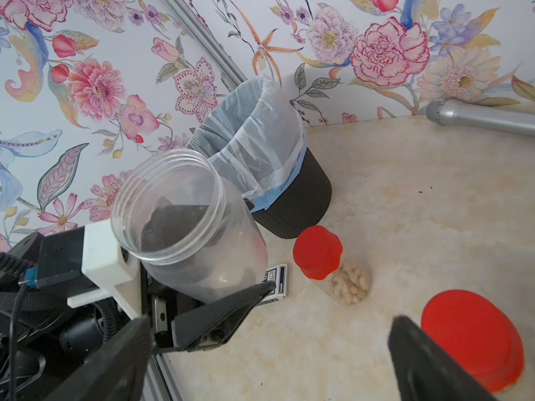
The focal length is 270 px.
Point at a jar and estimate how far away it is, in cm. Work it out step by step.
Pixel: (336, 274)
Edge pixels: (300, 233), (361, 300)
Apparent span = sqrt((361 - 300)^2 + (300 - 233)^2) = 91 px
True span: about 14.3 cm
Distance = focal length * true span / apparent span = 270 * 14.3 / 91 = 42.4 cm
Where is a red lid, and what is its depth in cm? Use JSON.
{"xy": [463, 321], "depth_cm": 23.0}
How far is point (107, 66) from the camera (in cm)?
66.1
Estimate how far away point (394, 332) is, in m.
0.094
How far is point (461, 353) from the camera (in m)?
0.220
